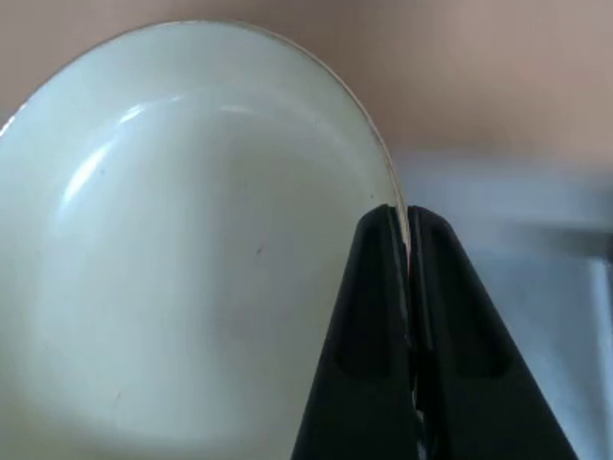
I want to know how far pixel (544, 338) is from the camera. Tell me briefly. About 82.5 cm from the camera.
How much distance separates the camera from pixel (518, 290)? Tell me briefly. Approximately 85.1 cm.
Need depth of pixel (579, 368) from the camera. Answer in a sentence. I'd say 79.8 cm.
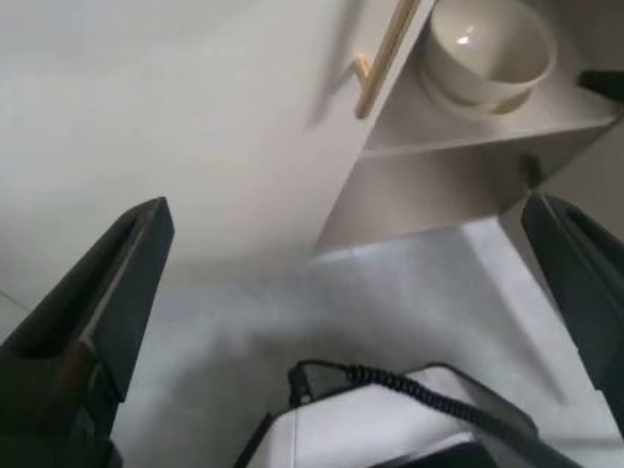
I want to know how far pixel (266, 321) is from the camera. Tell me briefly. About 82.8 cm from the camera.
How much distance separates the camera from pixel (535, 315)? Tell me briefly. Approximately 93.6 cm.
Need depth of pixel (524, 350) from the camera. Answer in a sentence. I'd say 90.3 cm.
